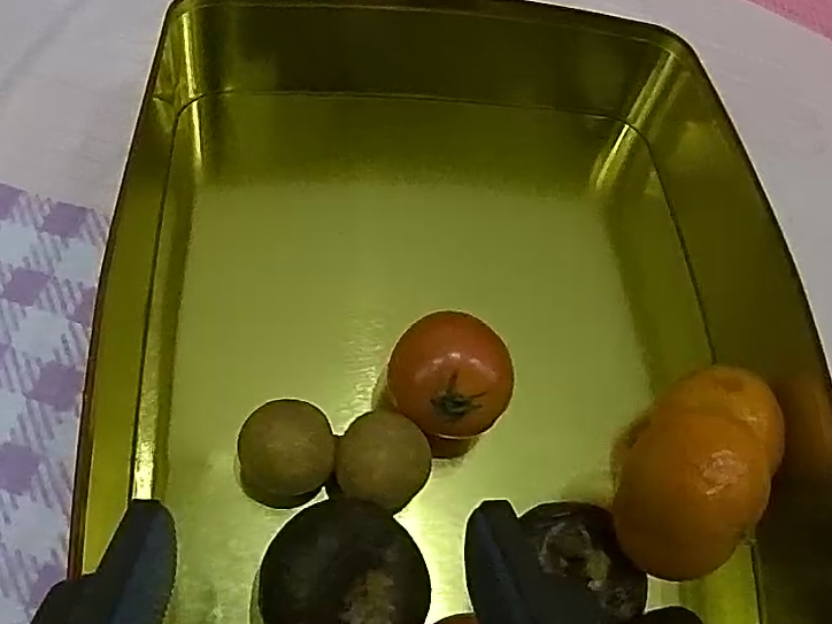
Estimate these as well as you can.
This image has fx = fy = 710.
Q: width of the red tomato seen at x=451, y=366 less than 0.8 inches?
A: nope
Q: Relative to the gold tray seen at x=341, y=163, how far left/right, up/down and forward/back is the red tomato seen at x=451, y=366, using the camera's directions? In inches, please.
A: right by 0.9 inches; down by 2.5 inches; back by 2.4 inches
